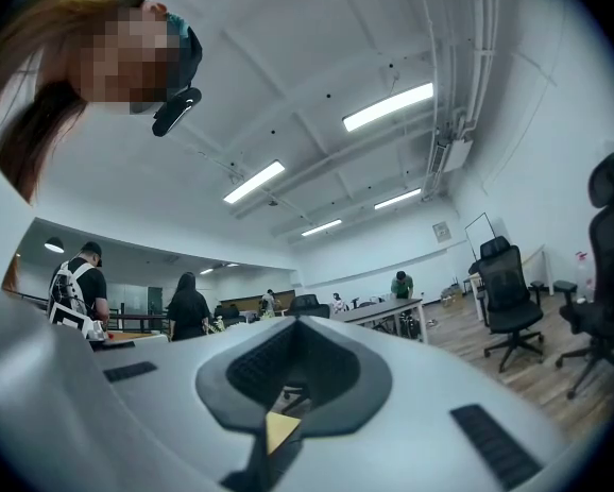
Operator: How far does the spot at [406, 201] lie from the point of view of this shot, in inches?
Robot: The spot at [406, 201] sits about 167.3 inches away.
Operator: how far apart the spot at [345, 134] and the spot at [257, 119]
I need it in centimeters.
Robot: It's about 153.4 centimeters.
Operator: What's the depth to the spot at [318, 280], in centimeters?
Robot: It's 553.8 centimeters away.
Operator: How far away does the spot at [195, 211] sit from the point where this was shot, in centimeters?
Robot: Approximately 306.2 centimeters.
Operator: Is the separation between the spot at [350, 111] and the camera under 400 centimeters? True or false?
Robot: True.
